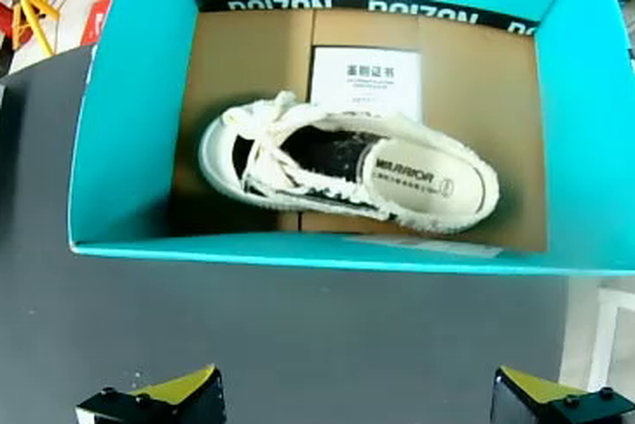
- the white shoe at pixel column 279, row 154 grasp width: 0.078 meters
